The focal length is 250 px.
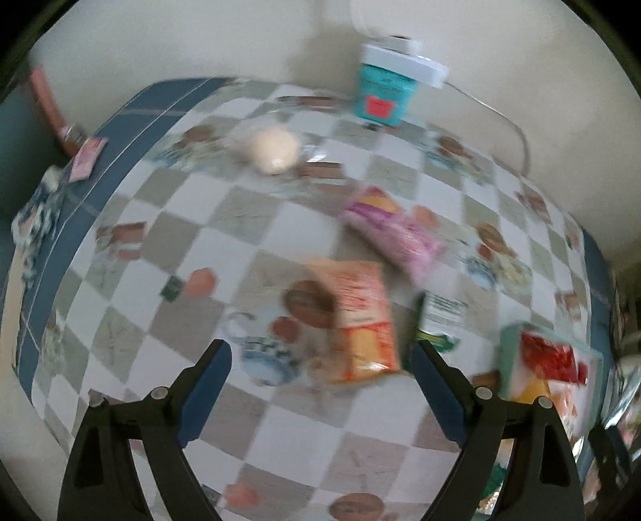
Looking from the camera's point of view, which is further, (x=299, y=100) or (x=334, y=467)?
(x=299, y=100)

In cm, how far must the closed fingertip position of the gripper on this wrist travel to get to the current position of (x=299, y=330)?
7.7

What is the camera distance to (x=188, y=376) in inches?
2.98

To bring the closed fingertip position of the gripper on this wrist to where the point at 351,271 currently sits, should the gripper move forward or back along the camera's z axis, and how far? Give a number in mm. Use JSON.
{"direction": "forward", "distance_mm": 63}

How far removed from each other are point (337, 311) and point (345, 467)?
0.139m

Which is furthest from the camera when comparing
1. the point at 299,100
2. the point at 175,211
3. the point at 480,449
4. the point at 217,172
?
the point at 299,100

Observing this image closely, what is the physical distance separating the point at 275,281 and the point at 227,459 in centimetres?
16.9

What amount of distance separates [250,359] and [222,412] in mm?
55

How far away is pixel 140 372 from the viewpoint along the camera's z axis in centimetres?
17.4

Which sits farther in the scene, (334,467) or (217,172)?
(217,172)

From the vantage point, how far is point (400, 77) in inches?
9.61

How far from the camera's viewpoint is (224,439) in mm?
164

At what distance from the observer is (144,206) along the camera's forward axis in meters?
0.238

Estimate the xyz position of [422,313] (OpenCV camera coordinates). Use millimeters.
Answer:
(87, 32, 195)

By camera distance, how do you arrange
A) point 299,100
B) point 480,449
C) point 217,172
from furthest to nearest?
point 299,100 → point 217,172 → point 480,449

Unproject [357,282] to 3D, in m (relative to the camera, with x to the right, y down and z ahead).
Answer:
(0.030, 0.005, 0.187)

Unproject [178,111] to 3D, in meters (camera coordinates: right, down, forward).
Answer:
(-0.253, -0.295, 0.314)

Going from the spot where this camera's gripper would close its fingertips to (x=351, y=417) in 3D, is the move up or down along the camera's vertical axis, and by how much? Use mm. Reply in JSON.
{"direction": "down", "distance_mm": 85}

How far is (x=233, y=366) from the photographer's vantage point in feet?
0.621

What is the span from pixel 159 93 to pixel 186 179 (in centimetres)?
36.4

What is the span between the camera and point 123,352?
178mm

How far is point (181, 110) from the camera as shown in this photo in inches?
12.43

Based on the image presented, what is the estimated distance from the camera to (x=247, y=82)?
34.7 cm

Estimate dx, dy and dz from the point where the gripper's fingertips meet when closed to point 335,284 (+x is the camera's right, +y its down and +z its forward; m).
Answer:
(0.012, -0.028, 0.053)

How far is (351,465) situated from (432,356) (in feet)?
0.491

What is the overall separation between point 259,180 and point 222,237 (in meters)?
0.080

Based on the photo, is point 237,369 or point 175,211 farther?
point 175,211
